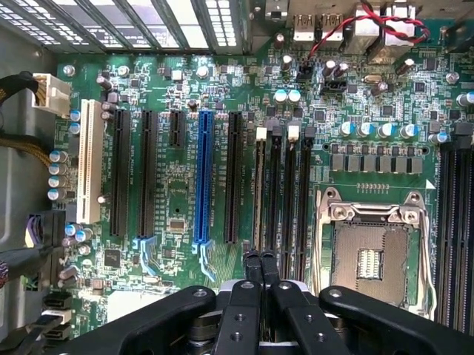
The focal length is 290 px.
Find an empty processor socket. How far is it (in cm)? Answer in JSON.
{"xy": [370, 259], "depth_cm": 19.6}
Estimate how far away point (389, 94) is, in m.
0.20
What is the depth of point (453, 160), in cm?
19.1
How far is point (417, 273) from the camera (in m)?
0.20
